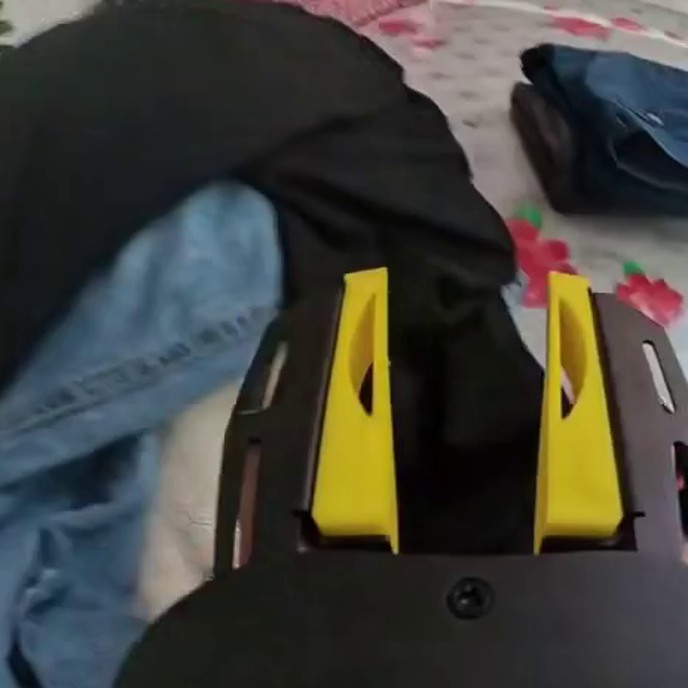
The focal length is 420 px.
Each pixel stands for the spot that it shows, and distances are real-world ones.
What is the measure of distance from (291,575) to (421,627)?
0.020 m

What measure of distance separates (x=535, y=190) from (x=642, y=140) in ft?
0.694

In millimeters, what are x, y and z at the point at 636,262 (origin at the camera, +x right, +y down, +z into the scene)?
(381, -100, 447)

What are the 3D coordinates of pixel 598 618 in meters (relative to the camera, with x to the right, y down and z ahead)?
(0.030, 0.039, 0.042)

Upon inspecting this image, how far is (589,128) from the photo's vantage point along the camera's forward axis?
465mm

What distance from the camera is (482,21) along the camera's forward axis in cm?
107.7

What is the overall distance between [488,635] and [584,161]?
61.3 centimetres

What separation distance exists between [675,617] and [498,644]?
0.97 inches

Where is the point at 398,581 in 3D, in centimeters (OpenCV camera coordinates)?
(0.6, 3.3, 5.4)

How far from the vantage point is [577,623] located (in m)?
0.043

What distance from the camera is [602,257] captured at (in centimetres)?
46.5

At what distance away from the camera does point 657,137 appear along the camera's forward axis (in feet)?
1.119

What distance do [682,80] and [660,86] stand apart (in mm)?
74

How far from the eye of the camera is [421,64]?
90.7 cm

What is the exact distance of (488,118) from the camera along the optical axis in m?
0.705

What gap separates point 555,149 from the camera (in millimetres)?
563

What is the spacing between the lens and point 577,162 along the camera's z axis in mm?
497
